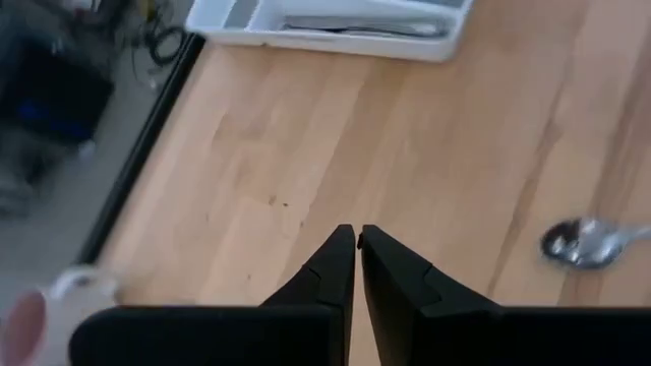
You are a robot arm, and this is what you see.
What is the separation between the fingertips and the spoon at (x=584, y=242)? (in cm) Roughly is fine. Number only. 22
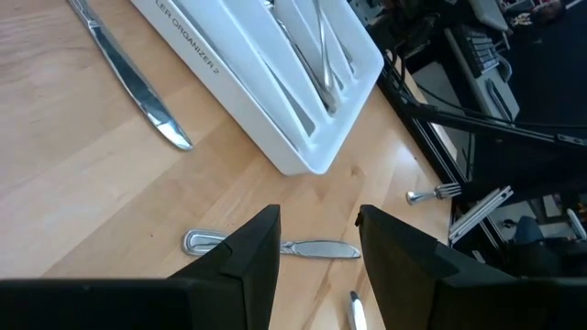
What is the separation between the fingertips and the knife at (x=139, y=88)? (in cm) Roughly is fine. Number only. 21
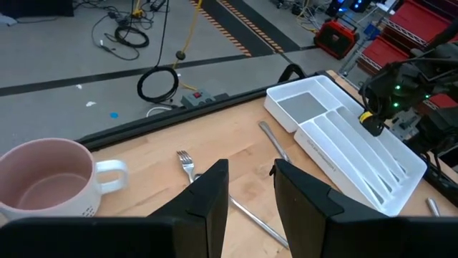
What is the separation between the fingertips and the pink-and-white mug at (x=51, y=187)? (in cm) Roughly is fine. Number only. 32
